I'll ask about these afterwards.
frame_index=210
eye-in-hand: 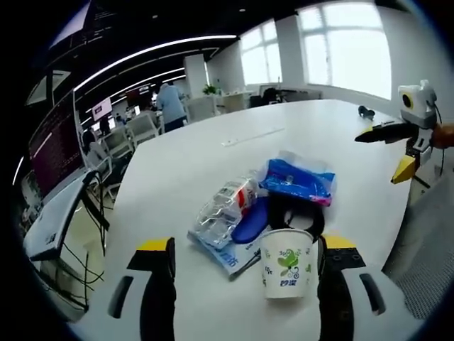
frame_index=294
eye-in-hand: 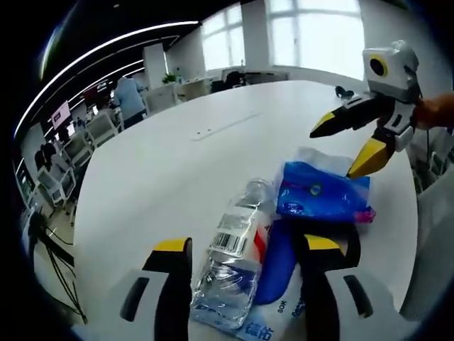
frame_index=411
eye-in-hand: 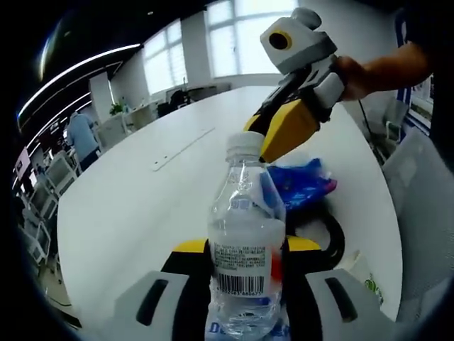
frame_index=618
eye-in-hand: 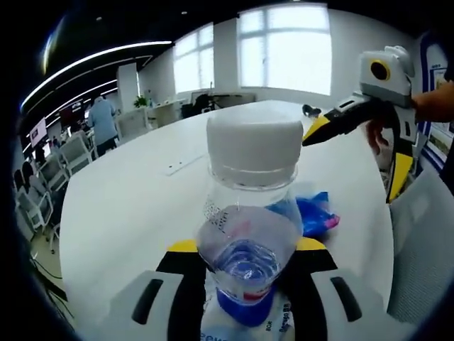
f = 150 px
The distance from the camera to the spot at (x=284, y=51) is 179.2 cm.
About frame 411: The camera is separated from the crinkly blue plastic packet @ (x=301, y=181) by 21.2 cm.
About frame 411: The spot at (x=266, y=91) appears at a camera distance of 121.0 cm.
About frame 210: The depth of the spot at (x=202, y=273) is 18.9 cm.
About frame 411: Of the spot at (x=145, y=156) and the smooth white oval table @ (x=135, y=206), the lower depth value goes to the smooth white oval table @ (x=135, y=206).
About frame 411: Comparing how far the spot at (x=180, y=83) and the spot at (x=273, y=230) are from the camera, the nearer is the spot at (x=273, y=230).
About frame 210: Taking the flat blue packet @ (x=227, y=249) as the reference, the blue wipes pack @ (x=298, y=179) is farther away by 5.1 cm.
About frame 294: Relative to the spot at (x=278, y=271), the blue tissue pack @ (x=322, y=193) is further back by 3.1 cm.
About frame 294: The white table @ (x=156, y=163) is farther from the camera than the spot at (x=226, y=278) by 23.6 cm.
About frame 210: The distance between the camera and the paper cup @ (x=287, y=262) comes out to 13.7 cm.
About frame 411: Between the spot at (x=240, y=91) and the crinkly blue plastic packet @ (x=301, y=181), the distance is 143.8 cm.
